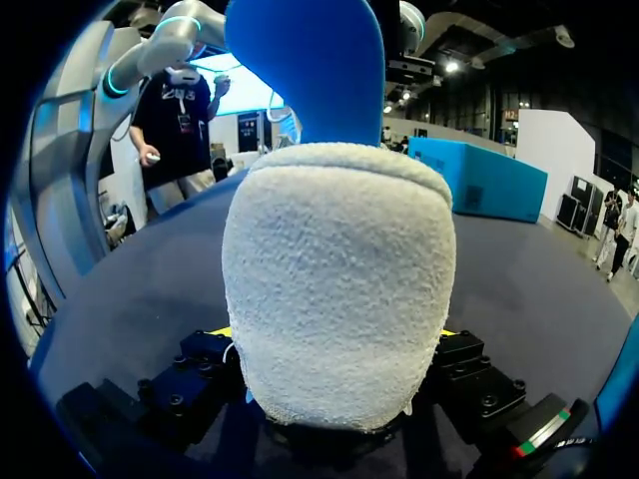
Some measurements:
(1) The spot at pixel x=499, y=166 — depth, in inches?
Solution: 12.0 inches
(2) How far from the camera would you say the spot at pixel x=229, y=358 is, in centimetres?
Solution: 6.4 centimetres
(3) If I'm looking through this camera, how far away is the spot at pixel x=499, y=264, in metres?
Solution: 0.210 metres
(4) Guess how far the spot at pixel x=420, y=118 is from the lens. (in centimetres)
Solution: 571.0 centimetres
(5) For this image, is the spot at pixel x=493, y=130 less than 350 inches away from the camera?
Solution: yes
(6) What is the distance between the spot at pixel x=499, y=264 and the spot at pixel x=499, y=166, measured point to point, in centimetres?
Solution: 24.1 centimetres
